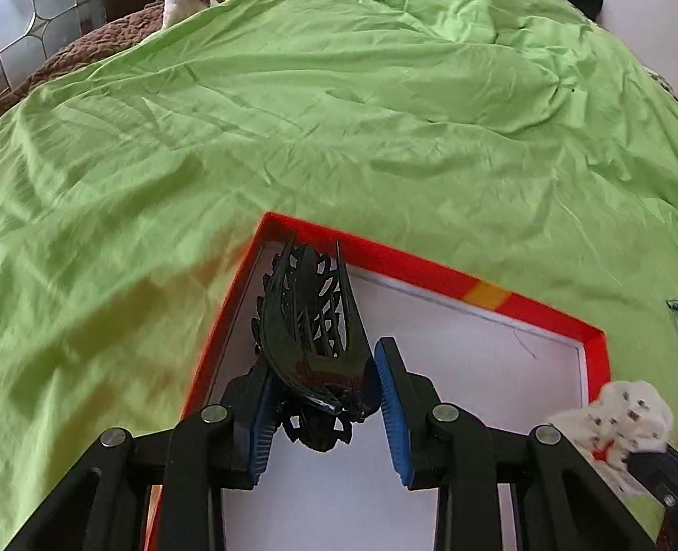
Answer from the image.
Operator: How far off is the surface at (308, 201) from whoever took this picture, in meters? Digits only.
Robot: 0.209
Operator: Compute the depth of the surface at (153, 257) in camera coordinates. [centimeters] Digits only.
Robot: 16.3
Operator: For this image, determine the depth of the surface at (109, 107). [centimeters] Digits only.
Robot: 20.4
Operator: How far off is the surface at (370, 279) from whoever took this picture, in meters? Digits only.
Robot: 0.196
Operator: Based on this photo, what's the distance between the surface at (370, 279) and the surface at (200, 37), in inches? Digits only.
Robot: 11.7
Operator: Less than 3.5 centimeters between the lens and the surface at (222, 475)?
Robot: No.
